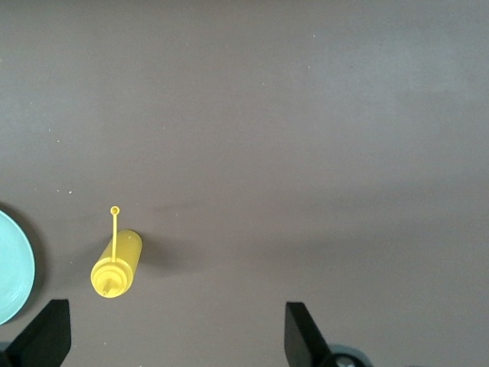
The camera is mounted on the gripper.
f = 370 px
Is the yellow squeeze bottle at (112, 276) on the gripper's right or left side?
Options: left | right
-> left
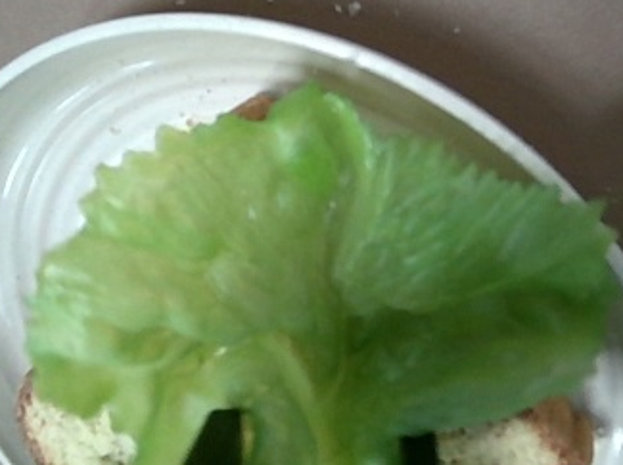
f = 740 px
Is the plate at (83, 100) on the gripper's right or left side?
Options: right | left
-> left
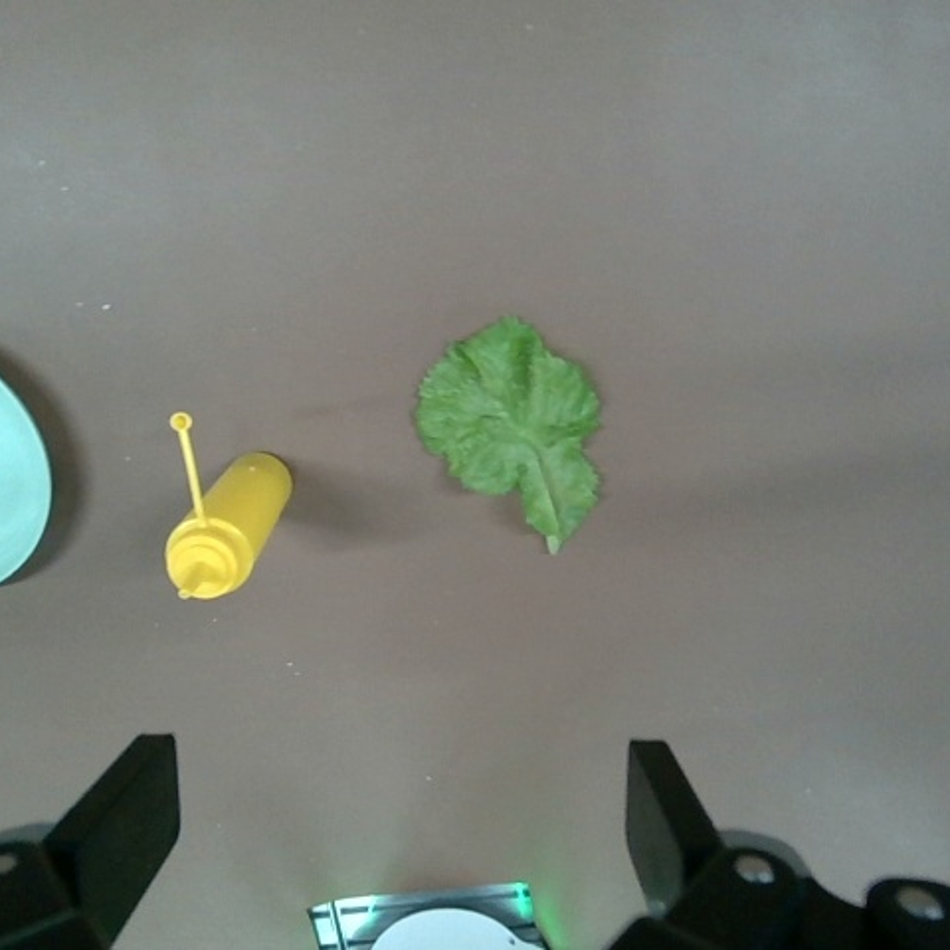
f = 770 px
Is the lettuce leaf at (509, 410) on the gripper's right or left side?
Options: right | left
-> right
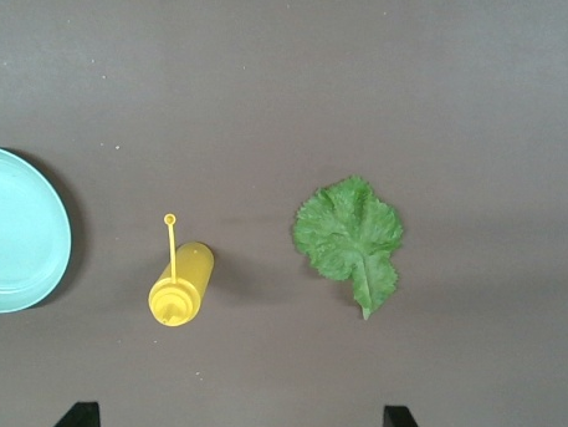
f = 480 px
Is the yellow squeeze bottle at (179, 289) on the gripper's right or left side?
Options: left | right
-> left
